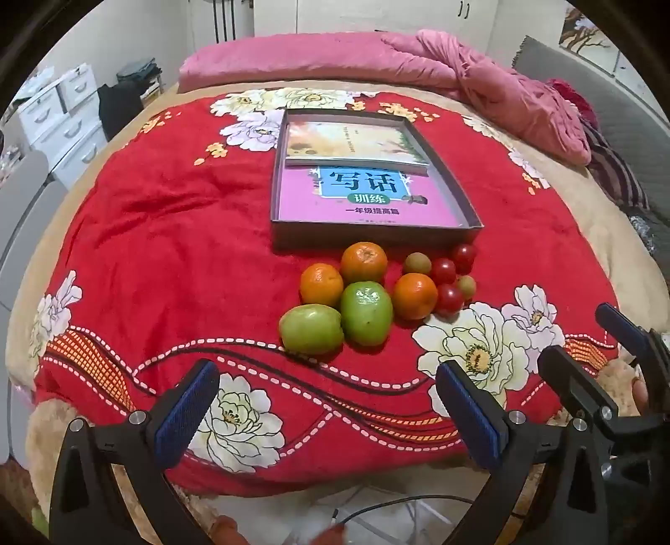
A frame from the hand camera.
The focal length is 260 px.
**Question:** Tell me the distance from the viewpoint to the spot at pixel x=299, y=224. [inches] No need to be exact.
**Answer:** 9 in.

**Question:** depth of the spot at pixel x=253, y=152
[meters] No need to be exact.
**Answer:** 0.33 m.

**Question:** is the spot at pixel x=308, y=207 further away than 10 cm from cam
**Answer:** Yes.

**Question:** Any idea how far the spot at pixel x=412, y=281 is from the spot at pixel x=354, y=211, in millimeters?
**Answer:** 112 mm.

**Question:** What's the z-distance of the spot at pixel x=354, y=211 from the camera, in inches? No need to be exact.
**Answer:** 11 in.

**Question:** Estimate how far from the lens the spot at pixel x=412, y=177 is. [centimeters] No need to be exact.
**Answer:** 33 cm.

